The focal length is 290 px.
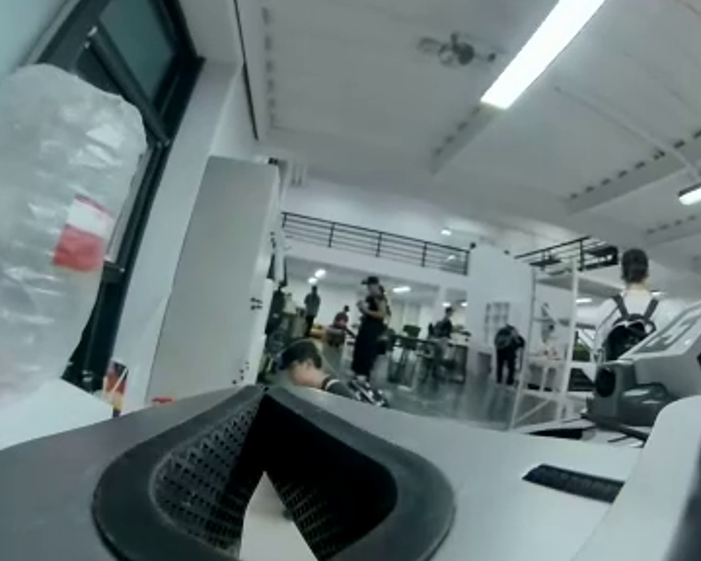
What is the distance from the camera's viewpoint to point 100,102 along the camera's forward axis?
0.248 meters

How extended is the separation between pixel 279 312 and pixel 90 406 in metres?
2.738

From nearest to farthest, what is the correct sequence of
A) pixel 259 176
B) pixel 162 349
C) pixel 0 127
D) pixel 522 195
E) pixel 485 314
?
pixel 0 127 → pixel 162 349 → pixel 259 176 → pixel 522 195 → pixel 485 314

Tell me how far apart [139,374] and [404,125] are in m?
2.673

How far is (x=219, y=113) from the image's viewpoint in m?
1.452

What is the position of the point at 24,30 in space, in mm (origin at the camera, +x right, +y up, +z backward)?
(-908, 754, -322)

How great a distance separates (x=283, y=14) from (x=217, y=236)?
4.775ft

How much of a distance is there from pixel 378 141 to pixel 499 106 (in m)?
1.338

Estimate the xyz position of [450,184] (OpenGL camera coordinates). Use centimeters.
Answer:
(111.4, 100.1, -317.5)

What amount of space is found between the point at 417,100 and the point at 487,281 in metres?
3.034

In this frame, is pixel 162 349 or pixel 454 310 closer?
pixel 162 349

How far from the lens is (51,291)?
24.6cm

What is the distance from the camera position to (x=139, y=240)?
1.265 m

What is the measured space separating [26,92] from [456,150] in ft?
9.186

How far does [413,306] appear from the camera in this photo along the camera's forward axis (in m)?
4.377

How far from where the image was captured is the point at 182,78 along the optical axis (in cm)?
138.9

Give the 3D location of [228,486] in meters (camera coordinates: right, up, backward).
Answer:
(-0.034, -0.068, -0.081)

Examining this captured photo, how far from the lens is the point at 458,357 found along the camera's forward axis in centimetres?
420.8

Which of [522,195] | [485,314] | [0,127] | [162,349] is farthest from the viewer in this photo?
[485,314]

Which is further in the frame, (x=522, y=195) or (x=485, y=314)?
(x=485, y=314)

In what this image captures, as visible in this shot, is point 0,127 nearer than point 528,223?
Yes

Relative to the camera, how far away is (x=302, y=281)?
4.061 m

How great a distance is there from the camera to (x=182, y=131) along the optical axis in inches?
54.29
